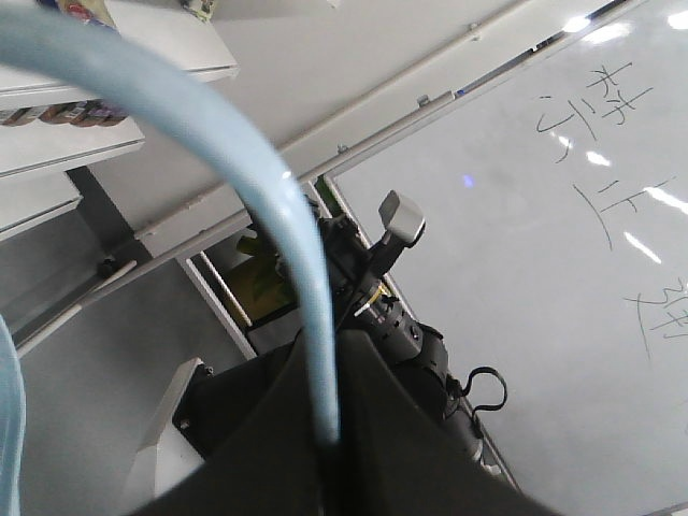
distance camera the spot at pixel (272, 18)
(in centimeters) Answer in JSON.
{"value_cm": 133.1}
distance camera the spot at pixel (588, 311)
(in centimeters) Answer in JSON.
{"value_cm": 117.5}
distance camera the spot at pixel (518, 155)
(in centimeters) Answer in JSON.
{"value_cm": 110.3}
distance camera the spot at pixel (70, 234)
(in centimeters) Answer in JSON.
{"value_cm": 152.3}
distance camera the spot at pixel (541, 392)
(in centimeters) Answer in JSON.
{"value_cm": 124.4}
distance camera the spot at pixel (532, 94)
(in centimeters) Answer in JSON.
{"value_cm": 106.8}
